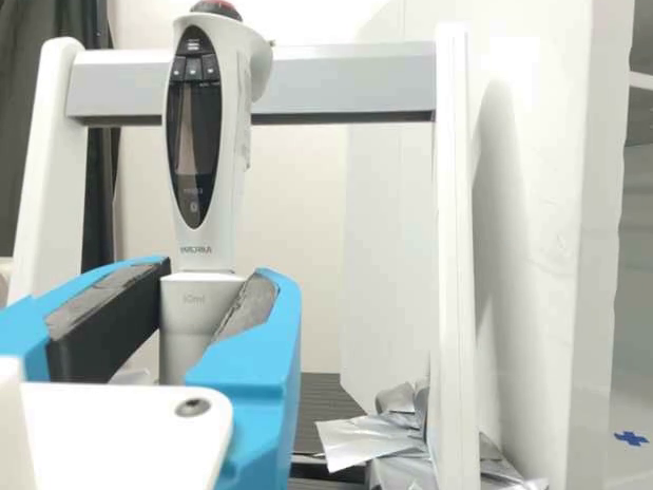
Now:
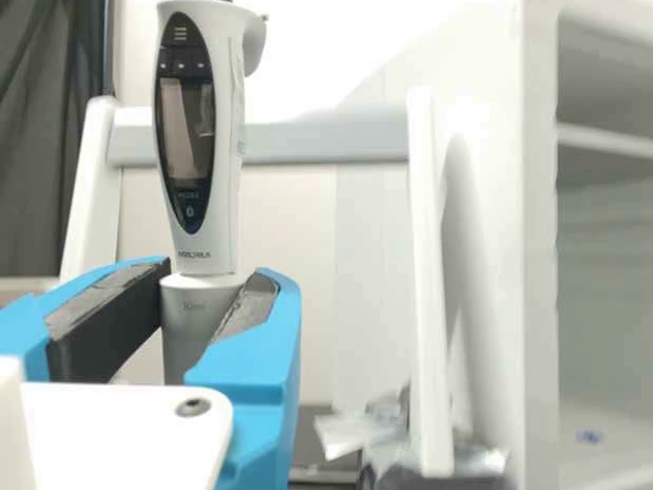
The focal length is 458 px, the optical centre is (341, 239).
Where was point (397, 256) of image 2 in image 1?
[416, 229]
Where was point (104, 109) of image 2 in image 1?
[62, 52]
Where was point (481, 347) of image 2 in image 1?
[517, 348]
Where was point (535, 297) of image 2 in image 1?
[592, 293]
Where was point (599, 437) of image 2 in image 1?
[645, 442]
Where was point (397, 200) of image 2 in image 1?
[418, 163]
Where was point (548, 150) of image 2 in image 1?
[618, 105]
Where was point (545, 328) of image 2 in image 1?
[602, 331]
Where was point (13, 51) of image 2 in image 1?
out of view
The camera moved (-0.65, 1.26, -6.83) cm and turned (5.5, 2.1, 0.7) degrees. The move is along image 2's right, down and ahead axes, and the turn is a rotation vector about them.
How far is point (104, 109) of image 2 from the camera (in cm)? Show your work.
In image 1: (62, 52)
Lens distortion: small
Corrected for the turn = (62, 52) rotated by (-5.5, -2.1, -0.7) degrees = (46, 101)
Shift in x = 46 - 104 = -58 px
Pixels from centre = 46 - 341 = -295 px
Depth = (focal length × move right - pixels from centre × move ahead) / shift = (458 × (-0.65) - (-295) × (-6.83)) / (-58) = (-297.7 - 2014.85) / (-58) = -2312.55 / (-58) = 39.9 cm
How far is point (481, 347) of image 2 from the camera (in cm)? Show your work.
In image 1: (517, 348)
Lens distortion: small
Corrected for the turn = (517, 348) rotated by (-5.5, -2.1, -0.7) degrees = (504, 392)
Shift in y = 392 - 347 = 45 px
Pixels from centre = 392 - 239 = 153 px
Depth = (focal length × move down - pixels from centre × move ahead) / shift = (458 × 1.26 - 153 × (-6.83)) / 45 = (577.08 - (-1044.99)) / 45 = 1622.07 / 45 = 36.0 cm
